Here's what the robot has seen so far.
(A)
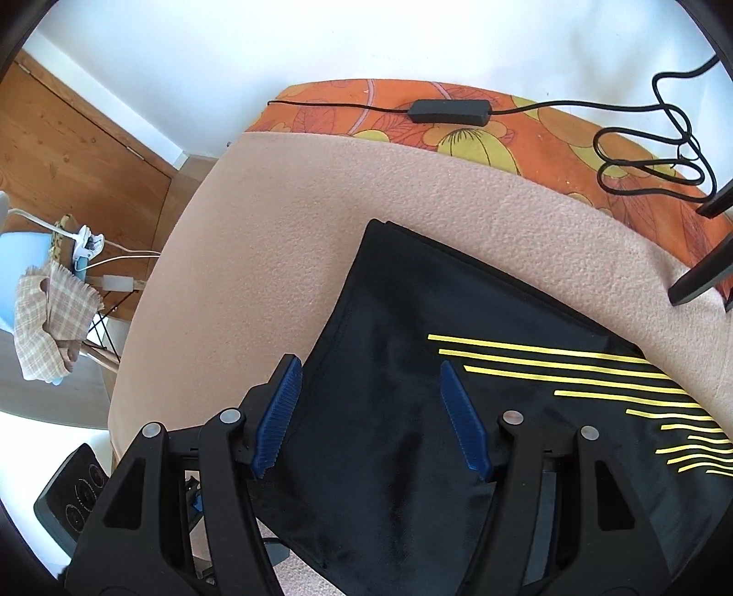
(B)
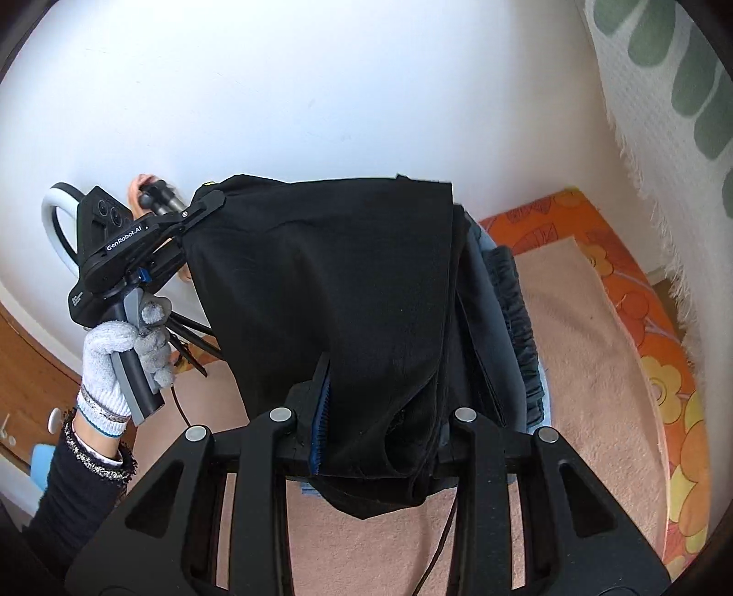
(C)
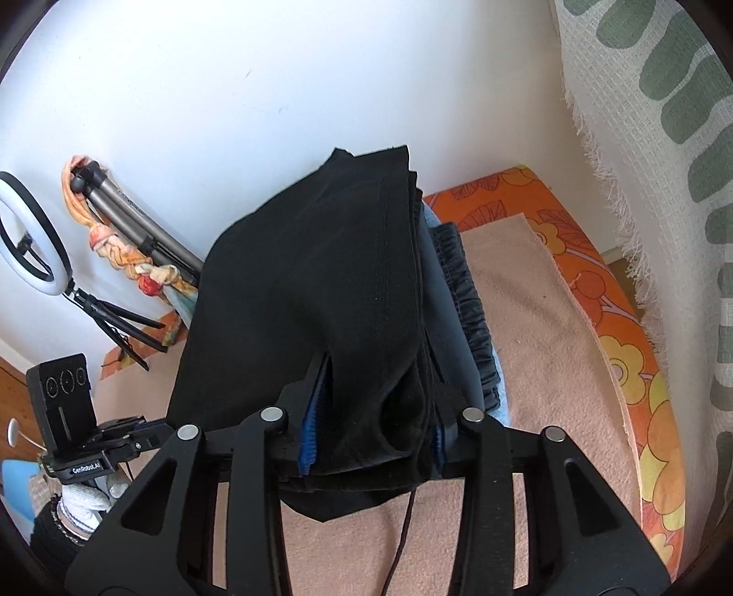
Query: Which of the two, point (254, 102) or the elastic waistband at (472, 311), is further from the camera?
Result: point (254, 102)
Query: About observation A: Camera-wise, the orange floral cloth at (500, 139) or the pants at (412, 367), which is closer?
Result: pants
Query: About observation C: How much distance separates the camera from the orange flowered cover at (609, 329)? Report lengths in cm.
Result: 17.2
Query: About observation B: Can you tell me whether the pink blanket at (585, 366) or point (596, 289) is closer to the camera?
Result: pink blanket at (585, 366)
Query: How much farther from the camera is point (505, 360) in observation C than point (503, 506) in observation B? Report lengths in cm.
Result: 16.3
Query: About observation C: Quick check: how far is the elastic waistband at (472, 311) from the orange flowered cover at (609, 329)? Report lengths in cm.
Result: 14.0
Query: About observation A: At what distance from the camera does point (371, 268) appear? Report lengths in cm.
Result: 17.3
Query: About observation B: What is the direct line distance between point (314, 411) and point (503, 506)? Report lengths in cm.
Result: 5.9
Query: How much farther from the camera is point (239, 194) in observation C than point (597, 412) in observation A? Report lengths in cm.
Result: 20.0
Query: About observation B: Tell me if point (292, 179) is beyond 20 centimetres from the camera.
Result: yep
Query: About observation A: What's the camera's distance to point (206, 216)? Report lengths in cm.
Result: 27.7
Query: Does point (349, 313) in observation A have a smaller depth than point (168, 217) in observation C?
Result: yep
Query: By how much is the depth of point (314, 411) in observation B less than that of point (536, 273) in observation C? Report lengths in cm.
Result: 14.7
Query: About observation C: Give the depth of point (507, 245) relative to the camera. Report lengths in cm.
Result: 25.7
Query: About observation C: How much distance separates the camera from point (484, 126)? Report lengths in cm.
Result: 27.2
